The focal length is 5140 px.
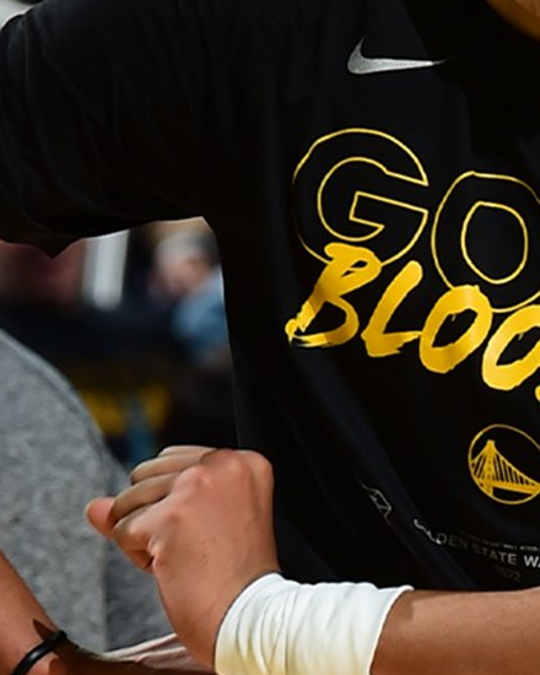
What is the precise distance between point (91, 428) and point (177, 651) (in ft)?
2.68

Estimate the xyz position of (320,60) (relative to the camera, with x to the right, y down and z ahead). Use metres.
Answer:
(0.04, -0.23, 4.25)

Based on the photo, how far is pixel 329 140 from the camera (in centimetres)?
422

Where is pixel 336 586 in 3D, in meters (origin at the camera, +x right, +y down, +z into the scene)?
(0.05, 0.19, 3.96)

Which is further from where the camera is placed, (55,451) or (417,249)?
(55,451)

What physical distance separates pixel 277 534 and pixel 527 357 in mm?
378

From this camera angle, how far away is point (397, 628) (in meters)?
3.84

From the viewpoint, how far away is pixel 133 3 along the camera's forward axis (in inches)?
168

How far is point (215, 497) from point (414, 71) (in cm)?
41

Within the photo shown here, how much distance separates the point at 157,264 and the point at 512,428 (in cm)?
996

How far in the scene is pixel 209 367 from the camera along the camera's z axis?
38.7 feet

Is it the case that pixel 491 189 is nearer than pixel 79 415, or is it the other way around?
pixel 491 189

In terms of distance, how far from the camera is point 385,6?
4.31 metres

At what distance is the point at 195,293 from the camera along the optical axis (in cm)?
1305

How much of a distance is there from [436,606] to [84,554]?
1465mm

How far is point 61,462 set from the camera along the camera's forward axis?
5235 mm

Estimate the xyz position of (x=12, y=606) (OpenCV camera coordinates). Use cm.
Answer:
(-22, 23, 433)

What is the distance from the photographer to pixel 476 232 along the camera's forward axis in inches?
162

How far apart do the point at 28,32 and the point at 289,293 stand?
307 millimetres

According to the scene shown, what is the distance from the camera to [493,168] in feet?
13.6
